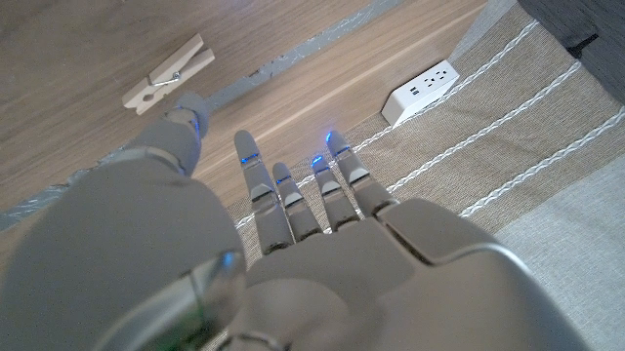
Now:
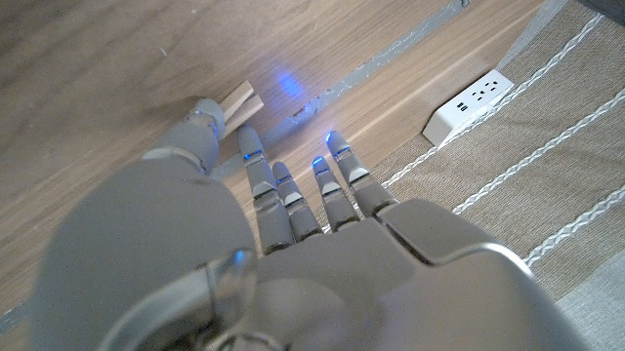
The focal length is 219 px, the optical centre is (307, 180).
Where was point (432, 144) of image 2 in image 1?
[388, 124]
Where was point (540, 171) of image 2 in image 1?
[470, 154]
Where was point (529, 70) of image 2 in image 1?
[476, 65]
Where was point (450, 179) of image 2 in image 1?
[399, 155]
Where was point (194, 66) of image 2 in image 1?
[151, 16]
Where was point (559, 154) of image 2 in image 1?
[486, 141]
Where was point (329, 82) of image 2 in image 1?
[282, 49]
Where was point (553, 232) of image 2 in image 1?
[470, 204]
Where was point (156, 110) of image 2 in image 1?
[116, 51]
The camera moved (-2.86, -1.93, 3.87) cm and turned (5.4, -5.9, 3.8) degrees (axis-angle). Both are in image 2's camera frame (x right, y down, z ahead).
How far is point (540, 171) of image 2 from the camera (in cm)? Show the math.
Same point in image 1: (470, 154)
Lens distortion: small
Corrected for the turn = (470, 154) rotated by (-5.4, 5.9, -3.8) degrees = (505, 161)
Shift in x = 505 - 540 = -35 px
Pixels from centre = 505 - 307 = 198 px
Depth = (focal length × move right - pixels from centre × move ahead) / shift = (219 × (-2.86) - 198 × 3.87) / (-35) = (-626.34 - 766.26) / (-35) = -1392.6 / (-35) = 39.8 cm
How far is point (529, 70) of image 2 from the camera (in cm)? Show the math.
Same point in image 1: (476, 65)
Lens distortion: small, but non-square pixels can throw off triangulation
Depth by eye ≈ 46.2 cm
